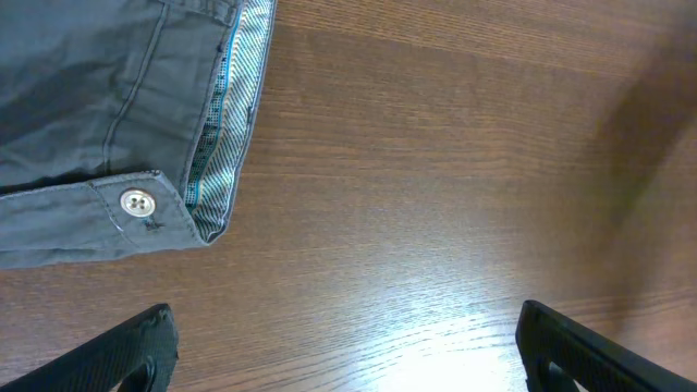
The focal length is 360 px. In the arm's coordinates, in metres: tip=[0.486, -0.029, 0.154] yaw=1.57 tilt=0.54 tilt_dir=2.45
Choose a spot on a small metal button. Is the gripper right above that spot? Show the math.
Small metal button: pixel (136, 199)
Where the gripper would land: (264, 232)
Error right in the image ≈ -0.067 m
Error up in the image ≈ 0.027 m
Image right, in the arm's axes = (cos(yaw), sin(yaw)) = (cos(1.57), sin(1.57)) = (0.001, 1.000)
Image up, in the arm's axes = (-sin(yaw), cos(yaw)) = (-1.000, 0.001)
Move = error right × image right + error up × image up = -0.067 × (0.001, 1.000) + 0.027 × (-1.000, 0.001) = (-0.027, -0.067) m
Target = tip + move = (0.486, -0.029) + (-0.027, -0.067) = (0.459, -0.096) m
Distance to move = √((-0.027)² + (-0.067)²) = 0.072 m
Lined up (within 0.02 m)? 0.072 ≥ 0.02, so no
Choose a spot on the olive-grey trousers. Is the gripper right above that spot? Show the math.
Olive-grey trousers: pixel (97, 98)
Where the gripper would land: (264, 232)
Error right in the image ≈ -0.087 m
Error up in the image ≈ 0.076 m
Image right, in the arm's axes = (cos(yaw), sin(yaw)) = (cos(1.57), sin(1.57)) = (0.001, 1.000)
Image up, in the arm's axes = (-sin(yaw), cos(yaw)) = (-1.000, 0.001)
Move = error right × image right + error up × image up = -0.087 × (0.001, 1.000) + 0.076 × (-1.000, 0.001) = (-0.076, -0.087) m
Target = tip + move = (0.486, -0.029) + (-0.076, -0.087) = (0.410, -0.116) m
Distance to move = √((-0.076)² + (-0.087)²) = 0.116 m
Lined up (within 0.02 m)? 0.116 ≥ 0.02, so no
